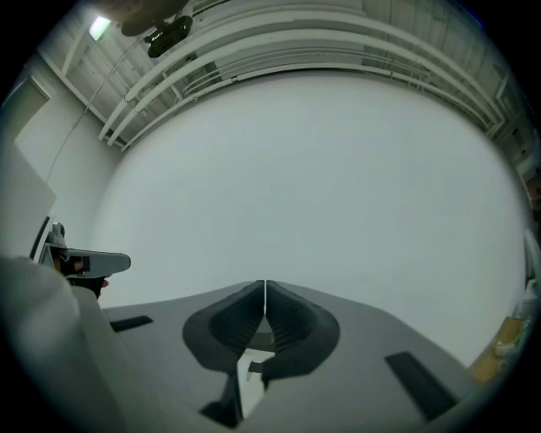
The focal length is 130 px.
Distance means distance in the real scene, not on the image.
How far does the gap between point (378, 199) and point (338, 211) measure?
0.116m

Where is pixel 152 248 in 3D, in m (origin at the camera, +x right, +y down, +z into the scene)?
(-0.419, 0.112, 0.356)

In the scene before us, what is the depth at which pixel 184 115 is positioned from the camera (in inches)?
32.13

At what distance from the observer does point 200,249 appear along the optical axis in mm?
311

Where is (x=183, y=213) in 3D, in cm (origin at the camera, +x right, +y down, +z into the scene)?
(-28.5, -1.2, 37.3)

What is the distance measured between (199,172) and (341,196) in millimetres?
476

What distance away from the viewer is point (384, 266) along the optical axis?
20.7 cm

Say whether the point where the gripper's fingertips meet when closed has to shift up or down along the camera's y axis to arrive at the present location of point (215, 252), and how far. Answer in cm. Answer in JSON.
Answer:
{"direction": "down", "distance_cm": 3.6}

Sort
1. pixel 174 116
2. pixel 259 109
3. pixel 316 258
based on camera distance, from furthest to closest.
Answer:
pixel 174 116
pixel 259 109
pixel 316 258

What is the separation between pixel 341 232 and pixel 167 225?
1.711 ft

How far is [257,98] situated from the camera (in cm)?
59.3

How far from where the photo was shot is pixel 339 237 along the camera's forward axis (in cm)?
25.3

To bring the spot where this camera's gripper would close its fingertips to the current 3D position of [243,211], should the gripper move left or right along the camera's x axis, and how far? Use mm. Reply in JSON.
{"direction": "left", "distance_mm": 60}

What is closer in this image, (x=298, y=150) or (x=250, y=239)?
(x=250, y=239)

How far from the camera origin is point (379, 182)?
0.895 ft

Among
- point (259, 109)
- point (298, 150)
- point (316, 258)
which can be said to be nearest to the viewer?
point (316, 258)

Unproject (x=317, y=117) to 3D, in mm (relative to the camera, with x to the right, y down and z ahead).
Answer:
(189, -393, 415)

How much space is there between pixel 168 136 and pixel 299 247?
1136 millimetres

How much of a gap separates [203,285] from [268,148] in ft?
1.458

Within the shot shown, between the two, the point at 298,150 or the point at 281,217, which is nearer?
the point at 281,217

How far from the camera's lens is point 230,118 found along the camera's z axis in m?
0.545

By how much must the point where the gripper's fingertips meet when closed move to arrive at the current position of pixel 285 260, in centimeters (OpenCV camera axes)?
(4.0, 4.0, 15.4)

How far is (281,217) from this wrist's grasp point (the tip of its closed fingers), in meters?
0.200

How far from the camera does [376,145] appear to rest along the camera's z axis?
31.5cm

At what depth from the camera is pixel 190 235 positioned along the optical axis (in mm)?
335

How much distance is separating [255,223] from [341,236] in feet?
0.650

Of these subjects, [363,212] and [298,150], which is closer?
[363,212]
